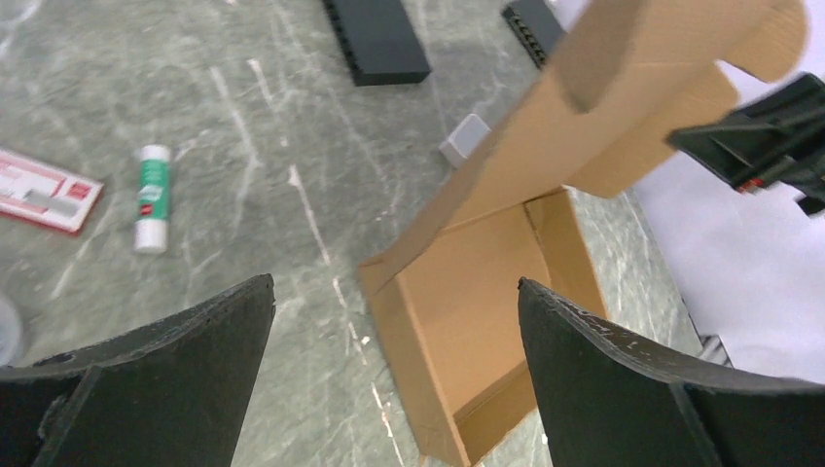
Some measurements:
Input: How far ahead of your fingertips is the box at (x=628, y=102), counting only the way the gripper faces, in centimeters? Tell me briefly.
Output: The approach depth from the fingertips to the box at (x=628, y=102) is about 20.5 centimeters.
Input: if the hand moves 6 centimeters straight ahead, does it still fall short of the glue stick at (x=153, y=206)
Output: Yes
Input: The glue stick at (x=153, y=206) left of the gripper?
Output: Yes
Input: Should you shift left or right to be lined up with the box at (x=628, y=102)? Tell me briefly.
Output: In the photo, the box at (x=628, y=102) is found to the right of the gripper.
